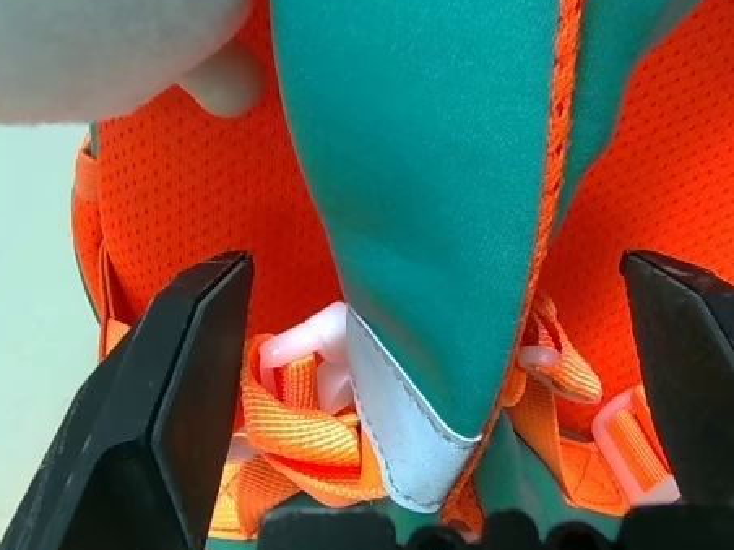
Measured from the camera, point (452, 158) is 8.6cm away.
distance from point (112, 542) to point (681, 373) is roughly 8.2cm
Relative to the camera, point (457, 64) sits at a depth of 8.1cm.
